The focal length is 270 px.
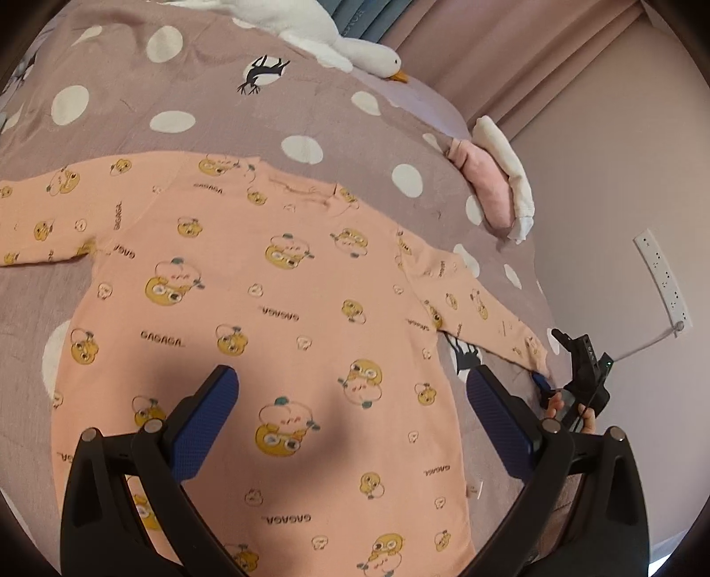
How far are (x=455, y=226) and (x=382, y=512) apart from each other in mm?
474

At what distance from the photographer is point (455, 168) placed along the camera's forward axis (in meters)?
0.518

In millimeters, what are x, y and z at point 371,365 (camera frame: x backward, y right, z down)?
(-242, 15, 68)

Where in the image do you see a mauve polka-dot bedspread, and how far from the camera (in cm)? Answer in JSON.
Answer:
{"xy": [186, 84], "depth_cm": 27.2}

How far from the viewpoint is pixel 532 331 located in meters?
0.470

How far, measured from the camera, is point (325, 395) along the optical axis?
204 mm

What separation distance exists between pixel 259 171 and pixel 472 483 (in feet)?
1.424

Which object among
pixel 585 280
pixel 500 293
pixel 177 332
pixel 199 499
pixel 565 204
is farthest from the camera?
pixel 565 204

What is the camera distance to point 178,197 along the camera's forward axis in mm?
216

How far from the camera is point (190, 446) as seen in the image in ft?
0.210

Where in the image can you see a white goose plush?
(310, 26)

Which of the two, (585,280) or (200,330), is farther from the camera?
(585,280)

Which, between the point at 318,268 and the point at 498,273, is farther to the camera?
the point at 498,273

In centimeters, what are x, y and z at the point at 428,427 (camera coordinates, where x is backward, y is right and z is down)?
(-23.9, 7.3, 13.5)

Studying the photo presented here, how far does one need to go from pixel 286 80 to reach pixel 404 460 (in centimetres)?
54.5

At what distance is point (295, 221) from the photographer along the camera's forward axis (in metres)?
0.281

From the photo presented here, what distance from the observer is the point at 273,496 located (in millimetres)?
140

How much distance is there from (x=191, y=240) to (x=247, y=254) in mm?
54

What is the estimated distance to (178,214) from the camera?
20.8cm

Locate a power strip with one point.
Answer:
(663,279)
